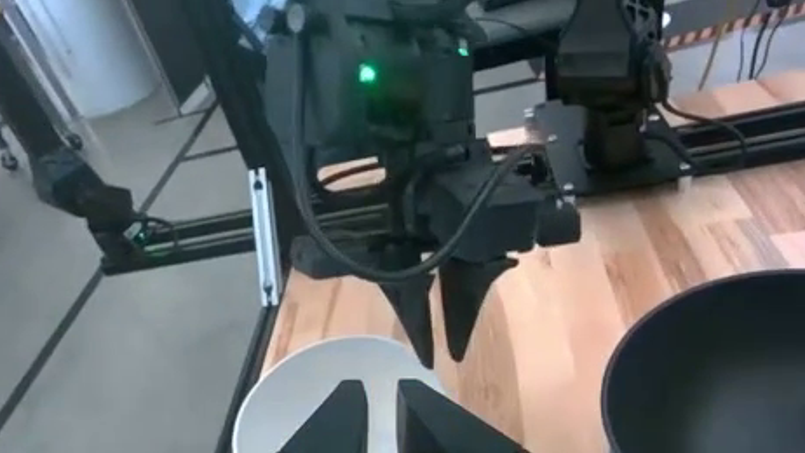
From the hand's current position, the black bowl at (743, 387) is to the right.
The Euclidean distance from the gripper fingertips to the white bowl at (370, 359) is 32.6 cm.
